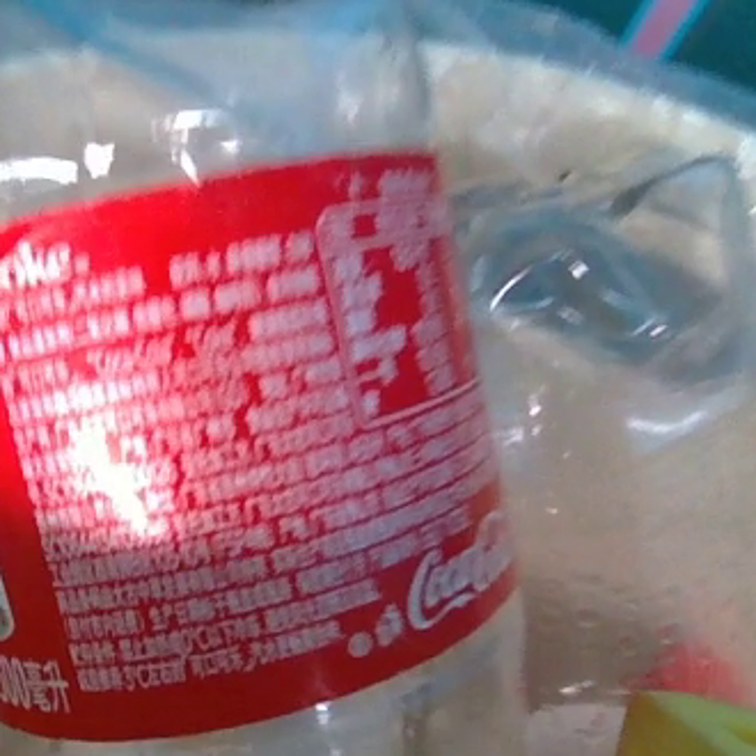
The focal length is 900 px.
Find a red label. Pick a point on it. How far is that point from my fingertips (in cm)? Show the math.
Where the fingertips would meet: pixel (259, 740), depth: about 9.3 cm
Red label: pixel (200, 415), depth: about 7.4 cm
Ahead = object depth - fingertip depth = 7.4 - 9.3 = -1.9 cm
Right of the fingertips: about -0.5 cm
Down from the fingertips: about -3.4 cm
Total distance = sqrt(ahead^2 + right^2 + down^2) = sqrt((-1.9)^2 + (-0.5)^2 + (-3.4)^2) = 3.9 cm
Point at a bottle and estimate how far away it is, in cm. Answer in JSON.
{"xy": [285, 376], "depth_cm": 7.5}
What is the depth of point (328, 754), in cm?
7.9
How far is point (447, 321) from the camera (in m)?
0.086
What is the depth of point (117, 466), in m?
0.074
